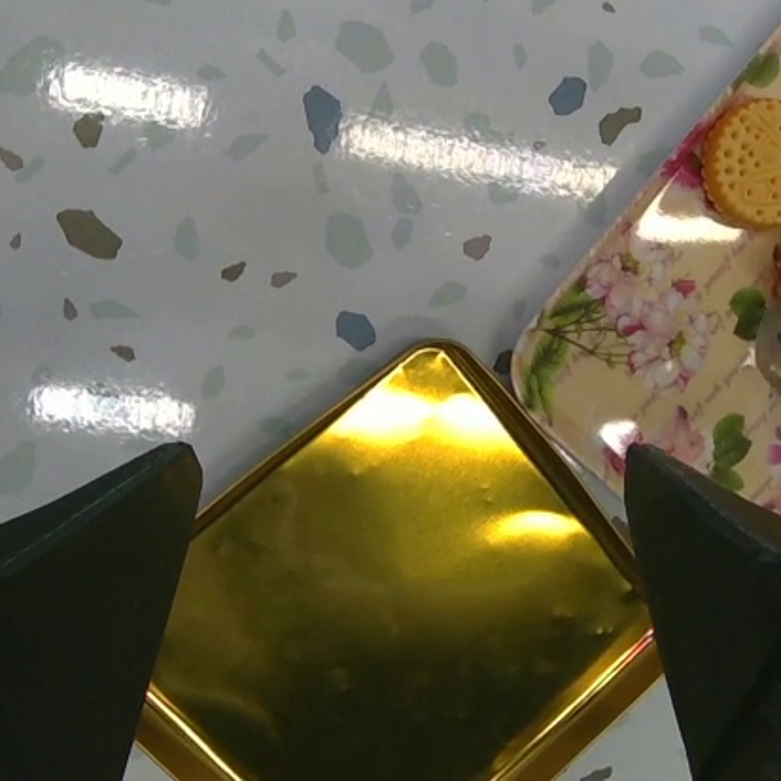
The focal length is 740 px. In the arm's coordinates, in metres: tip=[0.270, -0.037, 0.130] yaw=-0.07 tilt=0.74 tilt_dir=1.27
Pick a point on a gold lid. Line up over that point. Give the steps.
Gold lid: pixel (401, 575)
Going straight down, the gripper lands at: (352, 359)
Offset right in the picture: about 0.018 m
Offset up in the picture: about -0.083 m
Picture right, in the arm's axes = (cos(yaw), sin(yaw)) = (cos(-0.07), sin(-0.07)) = (0.998, -0.070)
Picture up, in the arm's axes = (-sin(yaw), cos(yaw)) = (0.070, 0.998)
Move = offset right * picture right + offset up * picture up = 0.018 * (0.998, -0.070) + (-0.083) * (0.070, 0.998) = (0.012, -0.084) m
New position = tip + move = (0.270, -0.037) + (0.012, -0.084) = (0.282, -0.121) m
Distance to move = sqrt(0.012^2 + (-0.084)^2) = 0.085 m
Lined up before moving (within 0.02 m)? 0.085 >= 0.02, so no
